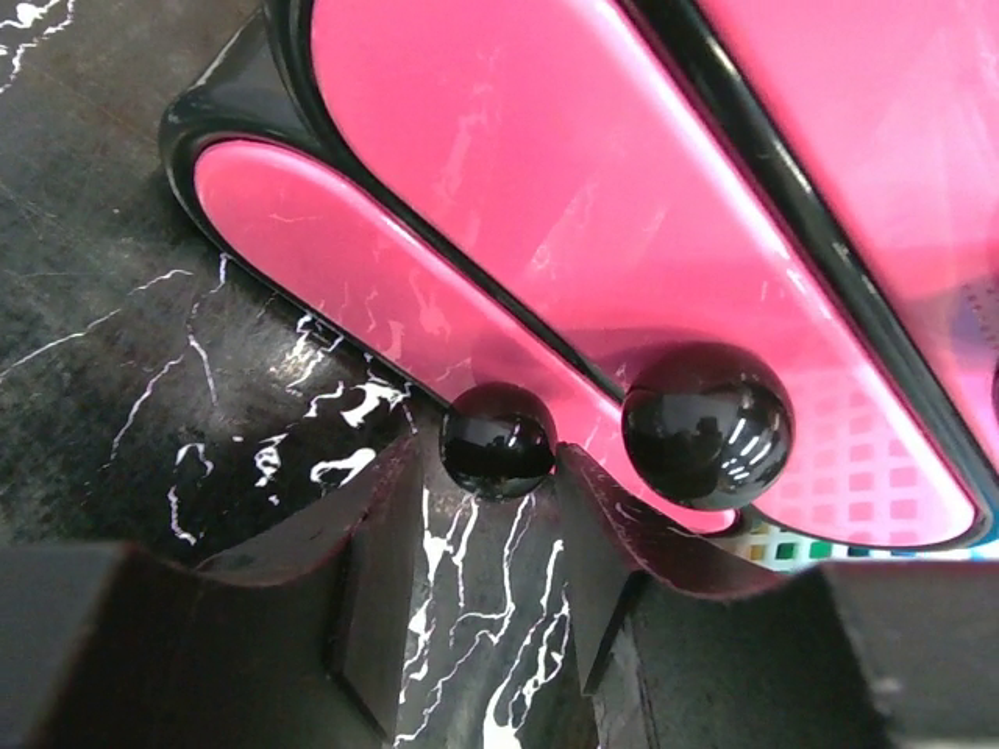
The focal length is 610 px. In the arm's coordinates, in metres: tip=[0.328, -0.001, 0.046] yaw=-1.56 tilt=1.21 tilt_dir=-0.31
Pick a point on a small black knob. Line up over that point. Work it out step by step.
Small black knob: at (497, 429)
Spot straight below the gripper: (494, 459)
Offset right in the picture ≈ -0.007 m
Offset up in the picture ≈ 0.006 m
Picture right, in the arm's axes = (cos(yaw), sin(yaw)) = (cos(-1.56), sin(-1.56)) = (0.011, -1.000)
Picture up, in the arm's axes = (-sin(yaw), cos(yaw)) = (1.000, 0.011)
Move = offset right · picture right + offset up · picture up = -0.007 · (0.011, -1.000) + 0.006 · (1.000, 0.011) = (0.006, 0.007) m
New position = tip + move = (0.328, -0.001) + (0.006, 0.007) = (0.334, 0.006) m
Length of the move = √(0.006² + 0.007²) = 0.009 m
Lined up already (within 0.02 m)? 0.009 < 0.02, so yes
